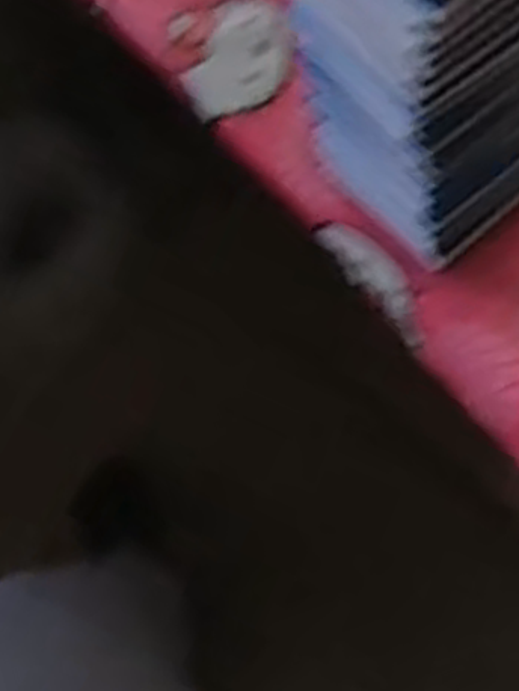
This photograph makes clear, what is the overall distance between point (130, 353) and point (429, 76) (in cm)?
98.2

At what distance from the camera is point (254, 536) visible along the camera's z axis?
44.90 inches

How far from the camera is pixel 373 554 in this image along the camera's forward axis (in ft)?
3.84

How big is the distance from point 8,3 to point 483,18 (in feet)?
2.83

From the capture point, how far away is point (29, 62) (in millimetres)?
1228

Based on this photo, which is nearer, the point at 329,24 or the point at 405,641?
the point at 329,24

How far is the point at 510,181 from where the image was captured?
0.56m

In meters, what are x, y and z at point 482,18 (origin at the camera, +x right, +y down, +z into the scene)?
(0.085, -0.125, 0.423)

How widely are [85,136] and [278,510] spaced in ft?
1.55

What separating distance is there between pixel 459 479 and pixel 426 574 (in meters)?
0.10

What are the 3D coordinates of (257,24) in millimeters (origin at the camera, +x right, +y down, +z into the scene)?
(-1, -184, 645)

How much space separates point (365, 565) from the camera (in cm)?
117.0

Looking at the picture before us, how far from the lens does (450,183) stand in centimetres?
51.8

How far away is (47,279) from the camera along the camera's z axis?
1329 millimetres

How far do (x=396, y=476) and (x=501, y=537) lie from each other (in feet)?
0.43

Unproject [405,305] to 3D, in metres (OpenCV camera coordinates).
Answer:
(0.075, -0.021, 0.584)

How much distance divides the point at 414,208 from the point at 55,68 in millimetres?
808

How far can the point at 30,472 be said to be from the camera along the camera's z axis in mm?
1398

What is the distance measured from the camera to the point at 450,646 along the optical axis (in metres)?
1.19
